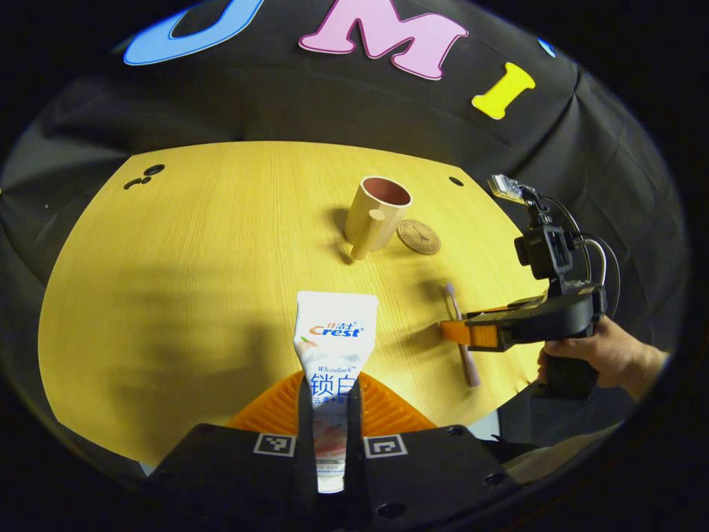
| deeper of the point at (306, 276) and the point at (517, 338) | the point at (306, 276) |
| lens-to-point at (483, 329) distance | 0.221m |
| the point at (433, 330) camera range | 0.320m |
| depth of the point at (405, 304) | 0.334m |
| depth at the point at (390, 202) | 0.362m |
